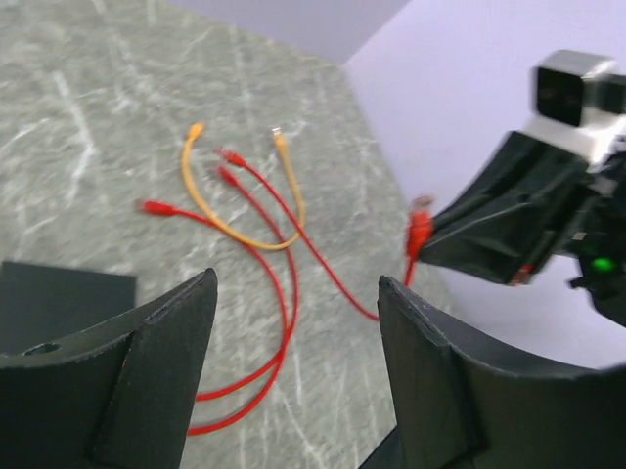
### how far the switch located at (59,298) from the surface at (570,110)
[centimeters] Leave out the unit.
40.2

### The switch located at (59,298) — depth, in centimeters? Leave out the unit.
29.7

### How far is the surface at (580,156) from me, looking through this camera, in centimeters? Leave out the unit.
24.8

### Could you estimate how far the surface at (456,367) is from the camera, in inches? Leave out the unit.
2.8

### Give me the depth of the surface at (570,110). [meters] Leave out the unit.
0.260

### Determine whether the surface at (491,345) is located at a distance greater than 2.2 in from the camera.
yep

